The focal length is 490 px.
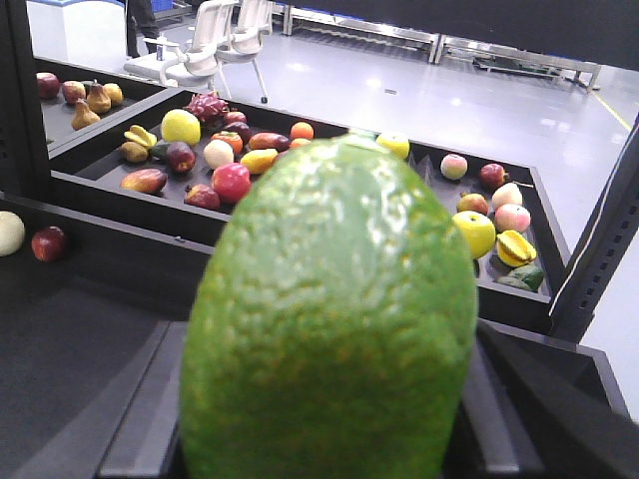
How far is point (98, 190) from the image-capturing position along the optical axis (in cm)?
102.9

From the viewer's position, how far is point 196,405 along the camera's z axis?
0.282 ft

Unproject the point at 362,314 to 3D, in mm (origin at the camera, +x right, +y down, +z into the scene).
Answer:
(8, 15, 82)

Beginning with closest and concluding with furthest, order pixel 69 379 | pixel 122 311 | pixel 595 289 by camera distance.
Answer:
pixel 69 379
pixel 595 289
pixel 122 311

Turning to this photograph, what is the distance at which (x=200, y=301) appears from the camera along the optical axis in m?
0.097

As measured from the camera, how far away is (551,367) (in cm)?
82.9

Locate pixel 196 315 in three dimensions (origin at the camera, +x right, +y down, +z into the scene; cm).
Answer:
(-2.4, 1.8, 9.6)

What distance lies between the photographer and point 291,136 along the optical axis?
1.548 metres

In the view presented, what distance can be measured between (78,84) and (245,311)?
68.58 inches

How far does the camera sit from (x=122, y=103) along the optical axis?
164.7 cm

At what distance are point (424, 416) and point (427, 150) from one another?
5.006ft

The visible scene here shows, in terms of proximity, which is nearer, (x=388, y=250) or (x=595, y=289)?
(x=388, y=250)

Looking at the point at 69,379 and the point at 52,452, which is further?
the point at 69,379

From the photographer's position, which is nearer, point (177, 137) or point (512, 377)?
point (512, 377)

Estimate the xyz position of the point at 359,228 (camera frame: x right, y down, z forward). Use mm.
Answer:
(8, 1, 91)

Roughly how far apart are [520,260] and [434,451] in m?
1.092

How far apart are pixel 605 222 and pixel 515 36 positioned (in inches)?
21.10

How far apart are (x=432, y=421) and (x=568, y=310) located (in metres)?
0.841

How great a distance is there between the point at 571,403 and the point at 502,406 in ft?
0.044

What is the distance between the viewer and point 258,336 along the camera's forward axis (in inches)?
3.26

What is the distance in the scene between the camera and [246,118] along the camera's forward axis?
153.7 centimetres

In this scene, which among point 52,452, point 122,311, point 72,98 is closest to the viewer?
point 52,452

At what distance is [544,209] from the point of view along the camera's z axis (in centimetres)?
125.8
